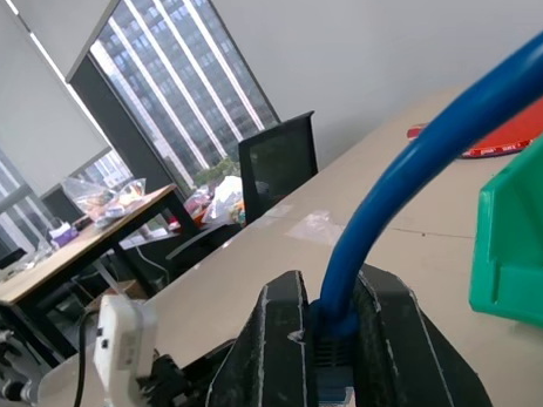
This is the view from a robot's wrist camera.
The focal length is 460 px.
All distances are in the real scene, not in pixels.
[request] How much is the distance from point 230,378 to point 370,343? Round it.
[reply] 2 centimeters
[request] How much distance separates the camera from point 334,365?
[A] 13 centimeters
[B] 8 centimeters
[reply] B
[request] Along the viewing direction, how far away is point 280,230?
[A] 130 centimeters
[B] 63 centimeters
[reply] B
[request] How far does point 230,378 lie from the point of view of this shot?
[A] 13 centimeters
[B] 7 centimeters
[C] 26 centimeters
[reply] B
[request] How far do you reckon point 334,365 is from point 434,230?
[A] 22 centimeters
[B] 33 centimeters
[C] 14 centimeters
[reply] B
[request] Camera-to-point 370,343 range?
[A] 27 centimeters
[B] 7 centimeters
[C] 14 centimeters
[reply] B
[request] I need to know: is point 434,230 over 50 centimeters from the camera?
[A] Yes
[B] No
[reply] B
